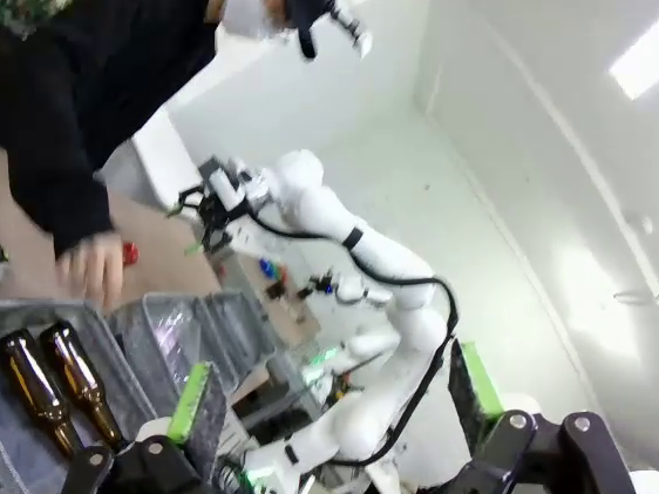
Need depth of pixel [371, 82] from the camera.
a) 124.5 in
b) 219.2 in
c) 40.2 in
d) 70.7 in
a
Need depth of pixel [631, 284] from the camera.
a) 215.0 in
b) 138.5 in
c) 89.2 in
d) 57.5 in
c
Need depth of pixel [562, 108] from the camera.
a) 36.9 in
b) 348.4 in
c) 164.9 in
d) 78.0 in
d
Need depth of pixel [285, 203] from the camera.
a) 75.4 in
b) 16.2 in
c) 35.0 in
c
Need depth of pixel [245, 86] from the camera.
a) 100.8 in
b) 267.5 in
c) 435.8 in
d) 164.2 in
a
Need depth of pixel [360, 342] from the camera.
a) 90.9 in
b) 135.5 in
a
